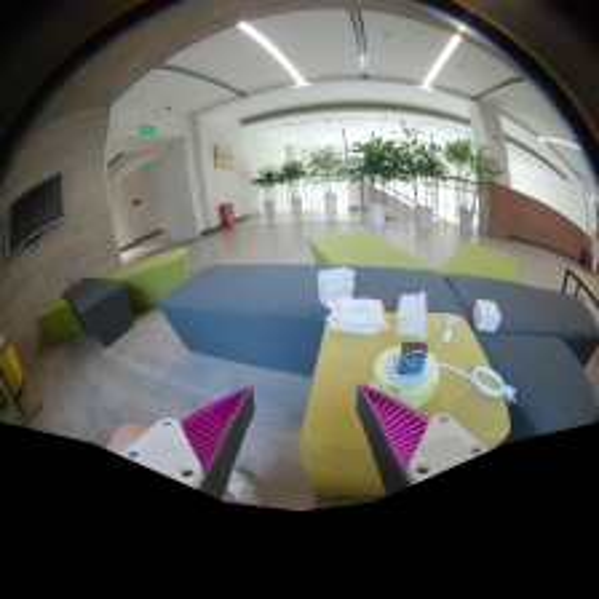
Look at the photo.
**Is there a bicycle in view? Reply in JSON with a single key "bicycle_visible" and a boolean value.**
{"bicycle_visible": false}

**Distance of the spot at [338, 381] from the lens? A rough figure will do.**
About 0.44 meters from the camera.

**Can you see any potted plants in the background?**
Yes, a row of potted plants stands in the background.

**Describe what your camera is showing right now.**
A bright indoor lounge with dark and green seating is seen past the two magenta-lined gripper fingers, with a yellow table in front holding a round device, a white cable and some white items.

